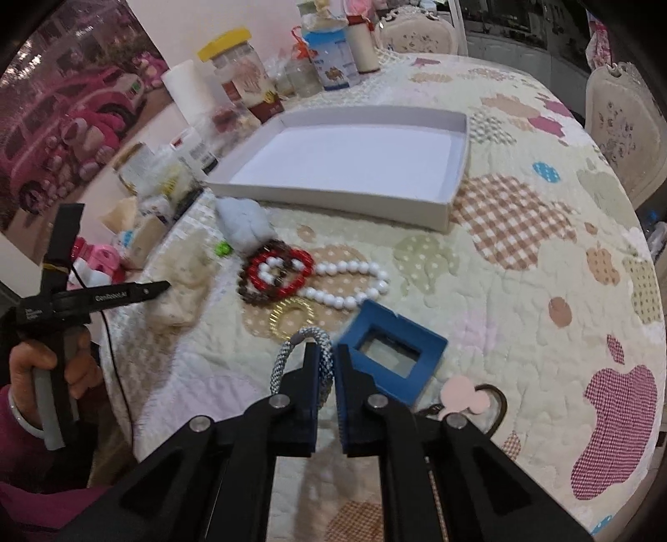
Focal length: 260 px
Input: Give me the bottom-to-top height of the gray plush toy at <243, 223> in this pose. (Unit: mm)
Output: 46
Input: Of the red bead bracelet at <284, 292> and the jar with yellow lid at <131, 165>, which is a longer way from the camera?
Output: jar with yellow lid
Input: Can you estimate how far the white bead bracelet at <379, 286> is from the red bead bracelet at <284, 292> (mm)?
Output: 79
